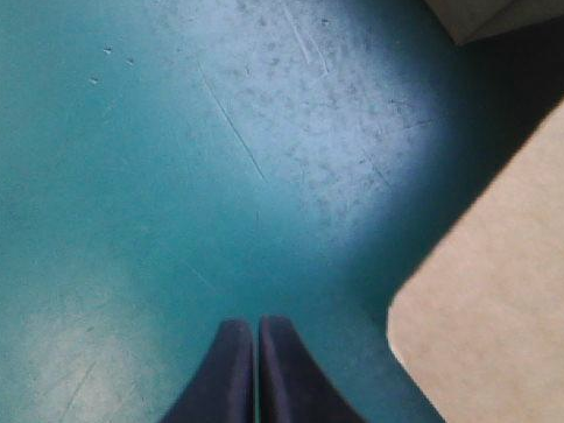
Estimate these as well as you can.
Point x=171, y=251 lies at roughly 23.5 cm from the camera.
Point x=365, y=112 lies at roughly 23.4 cm from the camera.
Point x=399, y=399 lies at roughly 23.6 cm from the camera.
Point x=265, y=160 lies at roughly 23.4 cm from the camera.
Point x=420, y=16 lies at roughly 23.3 cm from the camera.
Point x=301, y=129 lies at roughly 23.4 cm from the camera.
